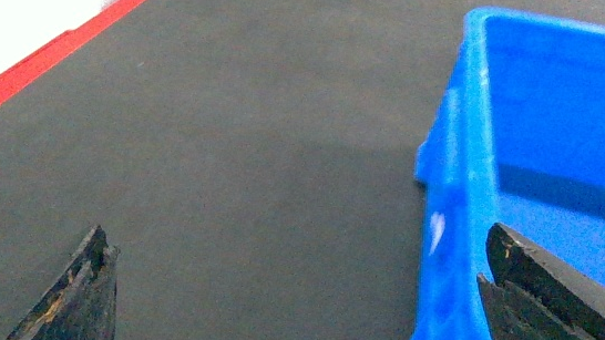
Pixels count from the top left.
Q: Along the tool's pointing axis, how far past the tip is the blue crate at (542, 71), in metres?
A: 0.295m
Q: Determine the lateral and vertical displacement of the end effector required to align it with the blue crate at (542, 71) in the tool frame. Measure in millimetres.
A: Right: 243mm / down: 76mm
